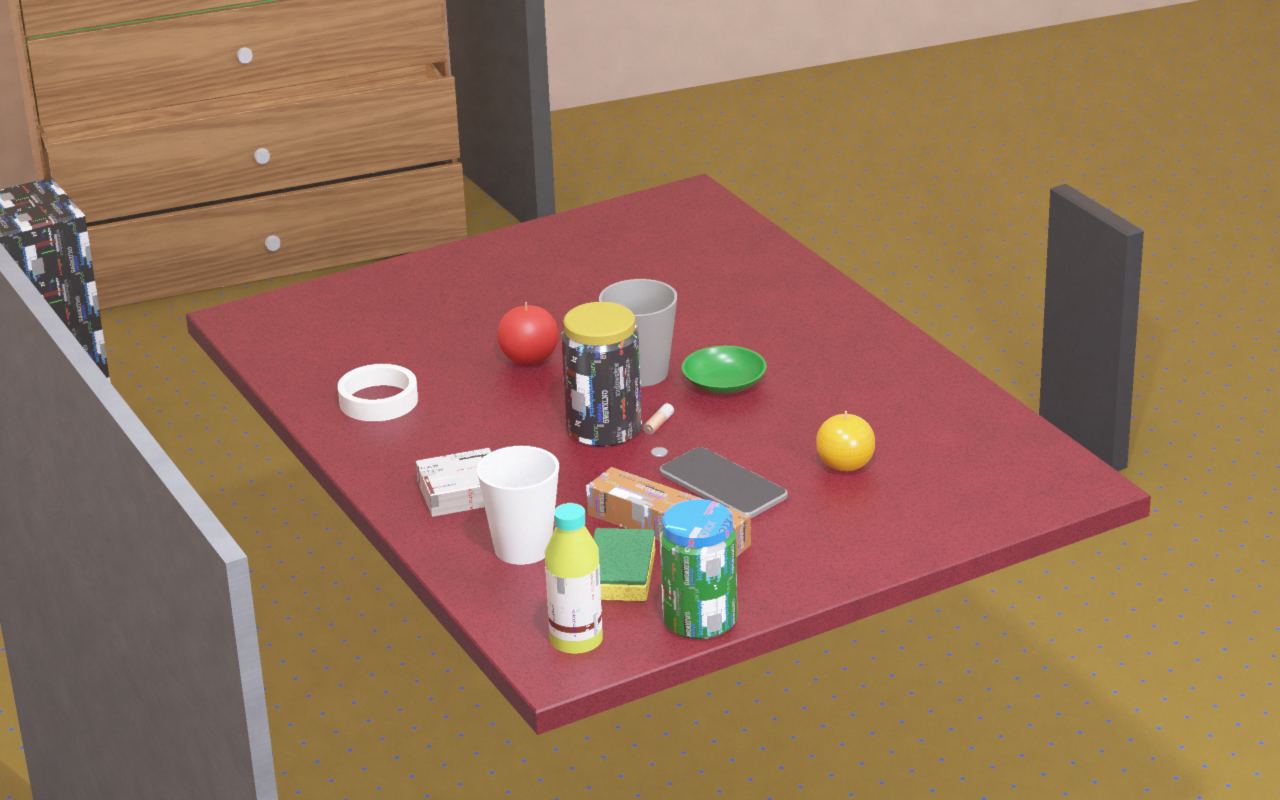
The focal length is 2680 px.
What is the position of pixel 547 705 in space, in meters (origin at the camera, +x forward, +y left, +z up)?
(2.621, 0.091, -0.299)

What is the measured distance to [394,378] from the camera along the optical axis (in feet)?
10.392

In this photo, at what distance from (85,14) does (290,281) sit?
61.1cm

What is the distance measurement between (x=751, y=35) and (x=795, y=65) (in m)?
0.129

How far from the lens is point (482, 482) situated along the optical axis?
2.794m

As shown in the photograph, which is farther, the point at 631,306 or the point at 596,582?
the point at 631,306

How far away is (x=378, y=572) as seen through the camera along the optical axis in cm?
403.1

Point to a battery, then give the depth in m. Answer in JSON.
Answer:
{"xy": [658, 419], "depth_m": 3.062}

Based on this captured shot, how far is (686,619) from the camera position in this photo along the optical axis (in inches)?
106.01

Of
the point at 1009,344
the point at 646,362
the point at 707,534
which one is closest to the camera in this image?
the point at 707,534

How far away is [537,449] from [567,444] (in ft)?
0.675

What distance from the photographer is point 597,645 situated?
2704 millimetres

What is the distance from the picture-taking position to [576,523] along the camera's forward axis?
2.632 metres

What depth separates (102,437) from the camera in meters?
2.632

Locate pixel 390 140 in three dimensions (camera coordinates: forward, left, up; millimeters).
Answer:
(4819, 449, 467)

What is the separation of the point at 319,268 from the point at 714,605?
2337mm

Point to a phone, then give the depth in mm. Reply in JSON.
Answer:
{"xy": [723, 481], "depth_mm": 2951}

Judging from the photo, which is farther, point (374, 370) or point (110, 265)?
point (110, 265)

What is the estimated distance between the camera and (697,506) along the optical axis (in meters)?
2.690
